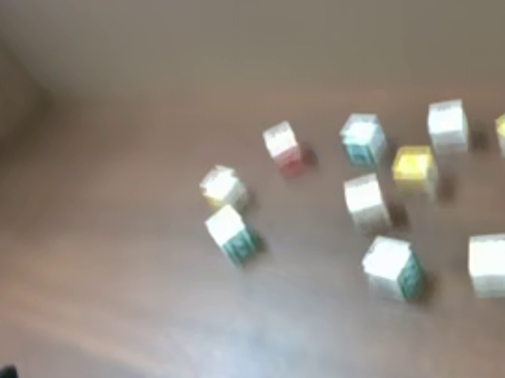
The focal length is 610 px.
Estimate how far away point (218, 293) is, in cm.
54.6
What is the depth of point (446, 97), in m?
0.623
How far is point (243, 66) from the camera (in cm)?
76.1
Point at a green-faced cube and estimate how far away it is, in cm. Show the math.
Location: (390, 261)
Edges: (368, 254), (421, 280)
Span in pixels = √((421 − 368)² + (280 − 254)²) = 59 px
True span ≈ 4.5 cm
Distance from the camera = focal length × true span ÷ span in pixels = 610 × 4.5 ÷ 59 = 46.5 cm
